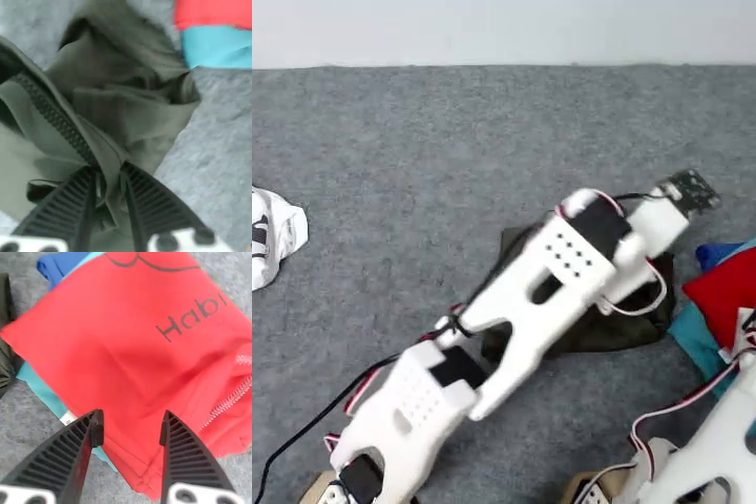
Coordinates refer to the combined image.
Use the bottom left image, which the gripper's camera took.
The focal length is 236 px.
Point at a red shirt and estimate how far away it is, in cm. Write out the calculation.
Position in the image: (130, 346)
Edges: (76, 268), (235, 453)
Span in the image = sqrt((235 - 76)**2 + (453 - 268)**2) = 244 px
Actual span ~ 17.8 cm
Distance = focal length * actual span / span in the image = 236 * 17.8 / 244 = 17.2 cm
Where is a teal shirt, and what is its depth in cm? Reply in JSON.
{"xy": [36, 384], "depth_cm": 19.3}
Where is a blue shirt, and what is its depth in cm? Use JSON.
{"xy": [57, 265], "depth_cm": 17.9}
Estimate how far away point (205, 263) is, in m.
0.249
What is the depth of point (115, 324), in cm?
16.6
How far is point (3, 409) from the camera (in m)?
0.204
